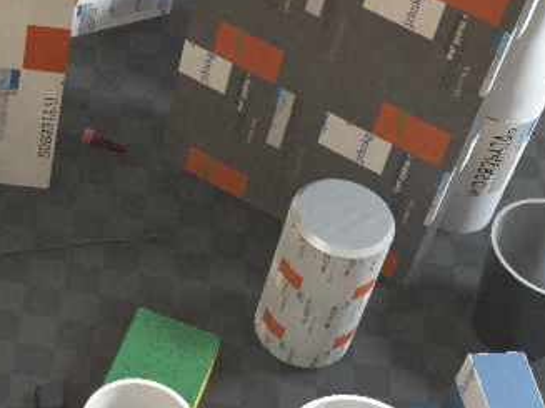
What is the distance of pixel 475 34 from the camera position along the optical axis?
933 mm

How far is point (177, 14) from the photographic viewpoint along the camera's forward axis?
1.241 metres

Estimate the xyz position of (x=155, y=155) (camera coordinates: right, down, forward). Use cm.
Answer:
(-8.6, -3.6, 112.9)

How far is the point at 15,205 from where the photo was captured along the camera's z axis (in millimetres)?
1068

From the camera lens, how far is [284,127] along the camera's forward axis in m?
1.052

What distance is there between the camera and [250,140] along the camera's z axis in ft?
3.527

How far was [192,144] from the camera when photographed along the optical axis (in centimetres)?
110.5

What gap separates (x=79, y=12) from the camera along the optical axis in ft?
3.871

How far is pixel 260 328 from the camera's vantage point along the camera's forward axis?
1.022m

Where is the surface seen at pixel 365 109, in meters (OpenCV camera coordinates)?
(0.060, -0.062, 1.009)

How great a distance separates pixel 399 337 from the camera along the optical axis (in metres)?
1.061
